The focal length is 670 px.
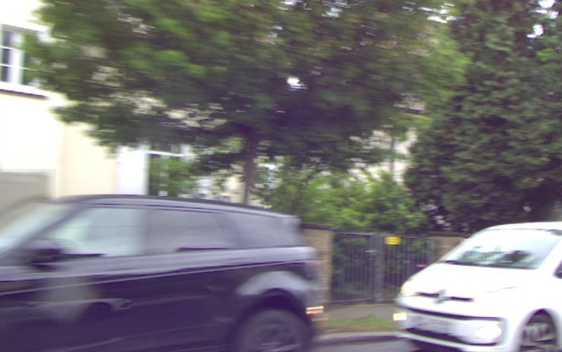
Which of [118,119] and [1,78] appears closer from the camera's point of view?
[118,119]

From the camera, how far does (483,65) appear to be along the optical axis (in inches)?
635

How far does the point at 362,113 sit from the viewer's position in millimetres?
8917

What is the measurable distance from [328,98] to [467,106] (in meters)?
8.48

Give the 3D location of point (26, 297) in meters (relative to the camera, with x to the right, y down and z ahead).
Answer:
(-1.77, 0.82, 4.59)

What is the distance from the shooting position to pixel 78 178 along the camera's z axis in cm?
1368

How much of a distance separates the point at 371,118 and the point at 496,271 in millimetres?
2886

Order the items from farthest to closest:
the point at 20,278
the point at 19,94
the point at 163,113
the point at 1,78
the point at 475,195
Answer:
the point at 475,195 → the point at 1,78 → the point at 19,94 → the point at 163,113 → the point at 20,278

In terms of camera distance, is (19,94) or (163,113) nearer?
(163,113)

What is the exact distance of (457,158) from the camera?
628 inches

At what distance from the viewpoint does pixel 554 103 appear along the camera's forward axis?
50.8 ft

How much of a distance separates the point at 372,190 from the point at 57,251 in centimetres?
1320

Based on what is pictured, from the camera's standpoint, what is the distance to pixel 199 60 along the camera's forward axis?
8987mm

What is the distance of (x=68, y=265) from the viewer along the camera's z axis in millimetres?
4727

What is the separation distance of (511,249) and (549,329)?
203 centimetres

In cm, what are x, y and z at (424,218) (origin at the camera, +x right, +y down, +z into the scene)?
(369, 107, 1745)

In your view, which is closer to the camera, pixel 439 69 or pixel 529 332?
pixel 529 332

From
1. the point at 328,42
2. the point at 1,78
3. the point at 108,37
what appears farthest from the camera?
the point at 1,78

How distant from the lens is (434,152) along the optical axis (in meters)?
17.1

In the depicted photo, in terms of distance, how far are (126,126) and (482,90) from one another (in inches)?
421

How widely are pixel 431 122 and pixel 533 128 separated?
8.33 feet

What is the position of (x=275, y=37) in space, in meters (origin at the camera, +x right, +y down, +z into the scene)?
(-0.07, -1.50, 7.61)

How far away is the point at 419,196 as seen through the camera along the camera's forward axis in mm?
17489
